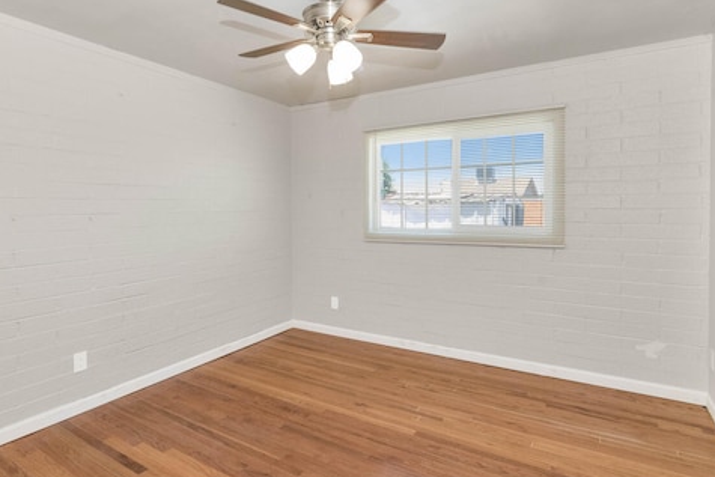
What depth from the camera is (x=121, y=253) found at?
2915 mm

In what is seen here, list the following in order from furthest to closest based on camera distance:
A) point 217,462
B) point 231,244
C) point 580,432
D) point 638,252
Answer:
point 231,244, point 638,252, point 580,432, point 217,462

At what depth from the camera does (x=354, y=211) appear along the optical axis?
4.29 meters

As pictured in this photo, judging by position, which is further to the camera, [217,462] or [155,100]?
[155,100]

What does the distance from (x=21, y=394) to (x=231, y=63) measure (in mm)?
2654

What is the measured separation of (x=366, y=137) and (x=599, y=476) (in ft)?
10.4

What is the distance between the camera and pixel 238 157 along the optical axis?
3.93 metres

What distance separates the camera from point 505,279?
364cm

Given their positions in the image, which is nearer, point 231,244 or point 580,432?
point 580,432

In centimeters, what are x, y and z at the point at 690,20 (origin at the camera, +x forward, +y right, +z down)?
(264, 202, -134)

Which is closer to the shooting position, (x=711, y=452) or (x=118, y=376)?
(x=711, y=452)

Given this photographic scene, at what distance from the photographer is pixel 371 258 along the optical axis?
422 centimetres

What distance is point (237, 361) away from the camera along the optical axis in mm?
3671

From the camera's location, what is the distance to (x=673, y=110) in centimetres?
302

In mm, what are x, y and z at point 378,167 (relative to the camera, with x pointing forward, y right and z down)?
(4254, 201, -736)

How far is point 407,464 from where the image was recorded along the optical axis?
230 centimetres

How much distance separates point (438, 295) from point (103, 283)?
277 centimetres

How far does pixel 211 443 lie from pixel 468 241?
8.33ft

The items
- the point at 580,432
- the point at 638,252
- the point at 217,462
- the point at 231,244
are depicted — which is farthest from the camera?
the point at 231,244

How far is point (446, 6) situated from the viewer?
7.63 feet

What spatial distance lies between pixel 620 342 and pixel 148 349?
11.7 feet

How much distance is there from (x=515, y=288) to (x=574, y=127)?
53.5 inches

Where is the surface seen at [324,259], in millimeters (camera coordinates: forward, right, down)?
(4493, -377, 221)
